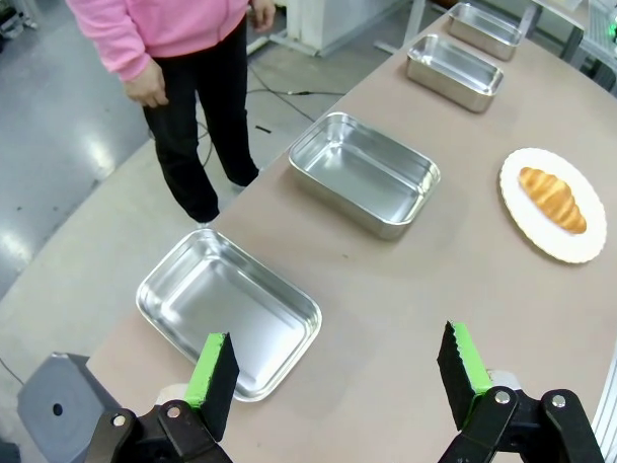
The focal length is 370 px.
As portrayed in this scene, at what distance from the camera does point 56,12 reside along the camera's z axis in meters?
2.673

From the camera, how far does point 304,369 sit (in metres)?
0.394

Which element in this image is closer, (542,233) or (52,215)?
(542,233)

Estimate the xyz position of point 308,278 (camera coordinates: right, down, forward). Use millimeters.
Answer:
(0, 57, 448)

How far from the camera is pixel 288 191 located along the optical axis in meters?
0.509

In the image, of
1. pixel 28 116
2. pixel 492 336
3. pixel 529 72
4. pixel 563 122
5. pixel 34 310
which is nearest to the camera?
pixel 492 336

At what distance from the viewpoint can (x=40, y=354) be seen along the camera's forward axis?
4.030ft

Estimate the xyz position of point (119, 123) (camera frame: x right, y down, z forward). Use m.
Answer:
(-1.072, -0.619, 1.836)

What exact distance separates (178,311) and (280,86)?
1806mm

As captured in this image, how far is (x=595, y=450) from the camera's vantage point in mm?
59

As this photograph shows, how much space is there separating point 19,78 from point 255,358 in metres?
3.172

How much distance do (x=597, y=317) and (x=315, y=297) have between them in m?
0.431

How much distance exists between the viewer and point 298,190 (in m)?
0.509

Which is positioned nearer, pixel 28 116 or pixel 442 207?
pixel 442 207

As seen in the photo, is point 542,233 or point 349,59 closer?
point 542,233

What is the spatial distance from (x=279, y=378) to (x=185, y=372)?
4.58 inches

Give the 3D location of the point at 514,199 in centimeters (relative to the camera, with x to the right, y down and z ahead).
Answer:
(31.6, -5.1, 50.5)

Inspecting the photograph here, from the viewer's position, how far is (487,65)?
62.4 cm

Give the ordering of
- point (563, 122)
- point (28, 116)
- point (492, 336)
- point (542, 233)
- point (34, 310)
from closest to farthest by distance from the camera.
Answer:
point (492, 336) → point (542, 233) → point (563, 122) → point (34, 310) → point (28, 116)

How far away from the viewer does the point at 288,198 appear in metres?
0.504

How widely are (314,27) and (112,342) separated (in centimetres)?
211.3

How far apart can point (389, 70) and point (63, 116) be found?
7.003ft

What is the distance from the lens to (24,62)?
7.311ft
